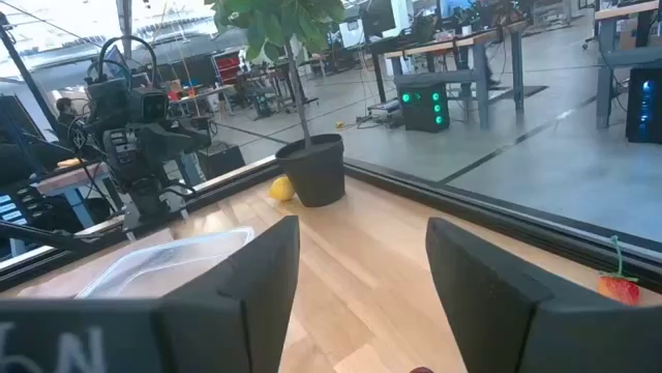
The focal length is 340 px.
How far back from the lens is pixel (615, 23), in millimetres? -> 2524
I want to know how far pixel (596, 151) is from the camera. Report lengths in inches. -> 94.7
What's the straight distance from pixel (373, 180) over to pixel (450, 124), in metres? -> 3.472
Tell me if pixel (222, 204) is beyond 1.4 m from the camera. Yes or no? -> no
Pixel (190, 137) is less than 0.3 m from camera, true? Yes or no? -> no
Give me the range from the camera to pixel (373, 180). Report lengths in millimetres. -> 586
